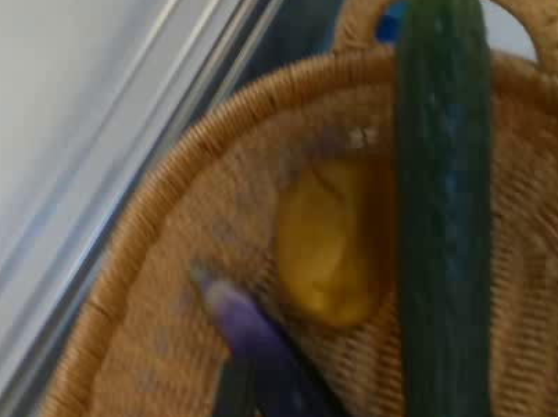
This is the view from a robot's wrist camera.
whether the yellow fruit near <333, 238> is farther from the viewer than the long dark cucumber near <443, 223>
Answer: Yes.
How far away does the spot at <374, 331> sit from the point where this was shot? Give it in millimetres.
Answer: Approx. 415 mm.
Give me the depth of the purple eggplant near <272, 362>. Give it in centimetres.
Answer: Approx. 39.1 cm.
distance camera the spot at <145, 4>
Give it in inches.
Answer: Approx. 22.0 in.
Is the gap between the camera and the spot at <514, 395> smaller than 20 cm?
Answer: No.
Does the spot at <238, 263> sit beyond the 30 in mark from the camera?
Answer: No.
